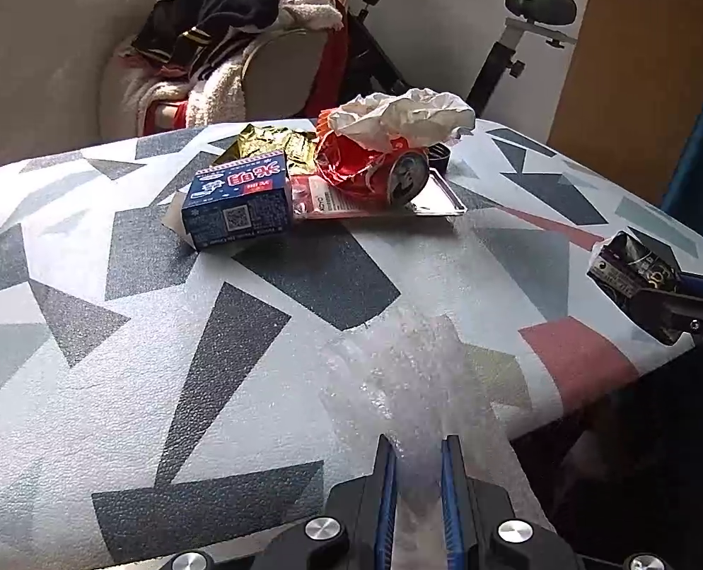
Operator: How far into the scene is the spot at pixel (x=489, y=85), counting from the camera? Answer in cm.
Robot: Approximately 112.3 centimetres.
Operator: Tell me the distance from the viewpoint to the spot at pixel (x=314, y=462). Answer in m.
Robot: I'd say 0.198 metres.
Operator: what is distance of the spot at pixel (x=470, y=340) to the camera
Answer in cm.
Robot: Somewhere near 27.3 centimetres.
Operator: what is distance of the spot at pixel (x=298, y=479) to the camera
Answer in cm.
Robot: 19.2 centimetres or so.
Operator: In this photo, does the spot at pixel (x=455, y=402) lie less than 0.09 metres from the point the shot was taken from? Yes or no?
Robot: no
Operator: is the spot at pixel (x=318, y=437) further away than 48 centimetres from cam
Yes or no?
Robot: no
